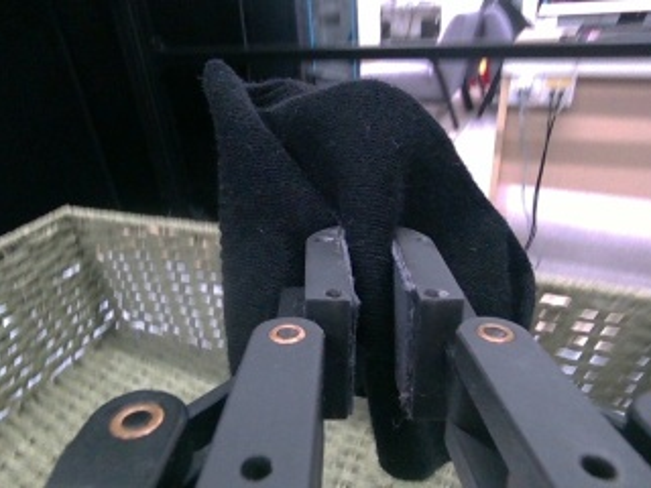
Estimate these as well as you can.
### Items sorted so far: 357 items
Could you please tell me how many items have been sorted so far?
So far, 357 items have been sorted.

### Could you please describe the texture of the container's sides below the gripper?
The sides have a woven texture with small gaps between the strands.

### Range to the surface at 595,125, in mm? Say it as you would aloud.
One thousand one hundred eighty-eight millimetres

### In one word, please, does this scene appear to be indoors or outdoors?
Indoors

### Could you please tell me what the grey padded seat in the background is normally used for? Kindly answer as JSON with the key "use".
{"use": "sitting on"}

### Determine the distance from the basket at pixel 33,295 to the surface at 35,442. [mm] Say it as you would aloud.
Ninety-seven millimetres

